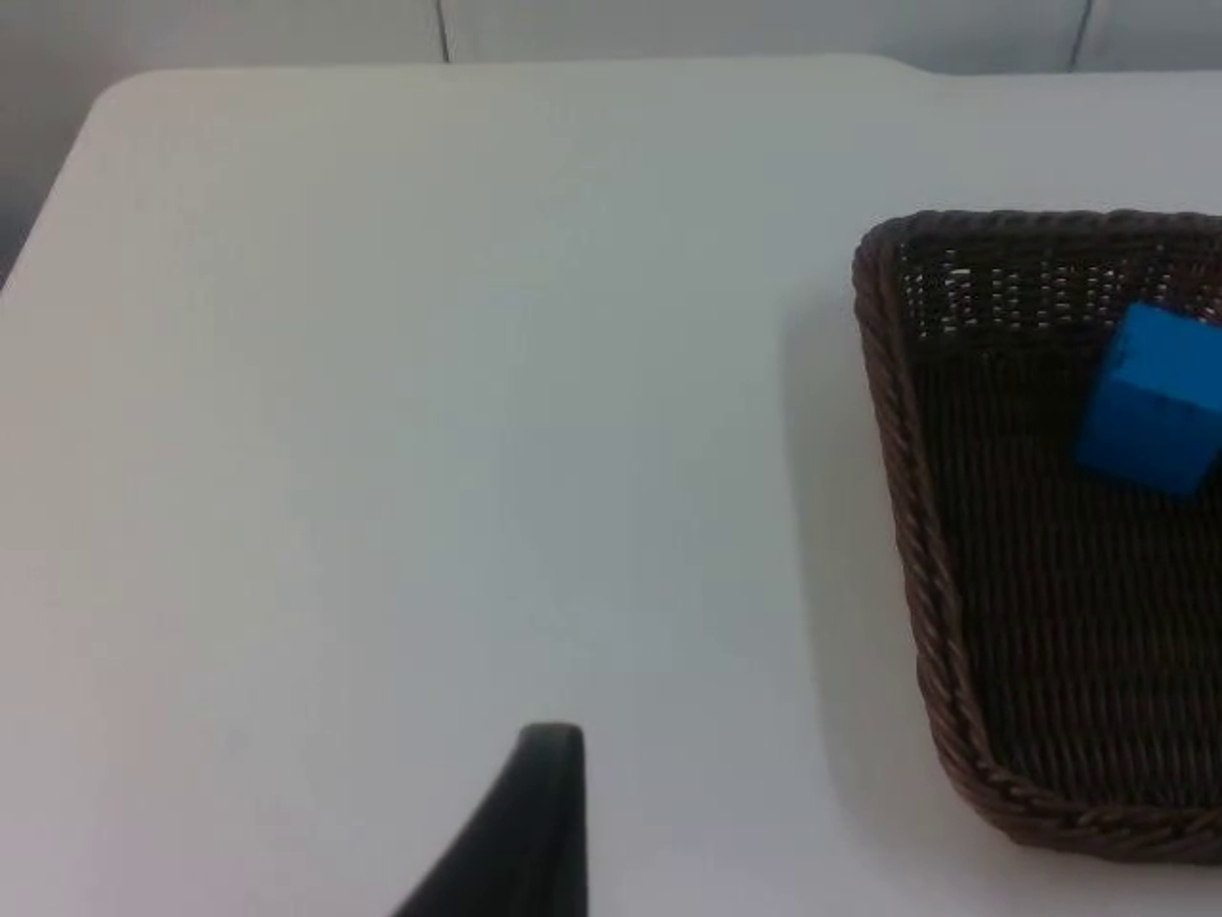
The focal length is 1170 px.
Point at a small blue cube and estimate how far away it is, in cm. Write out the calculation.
Location: (1152, 430)
Edge pixels: (1137, 482), (1189, 320)
Span in pixels = sqrt((1189 - 1137)**2 + (482 - 320)**2) = 170 px
Real span ~ 6.8 cm
Depth = focal length * real span / span in pixels = 1170 * 6.8 / 170 = 46.8 cm
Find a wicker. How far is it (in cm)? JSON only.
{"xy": [1062, 587], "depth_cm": 46.6}
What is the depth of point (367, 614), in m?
0.471
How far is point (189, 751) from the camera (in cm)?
43.3
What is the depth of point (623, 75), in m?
0.730
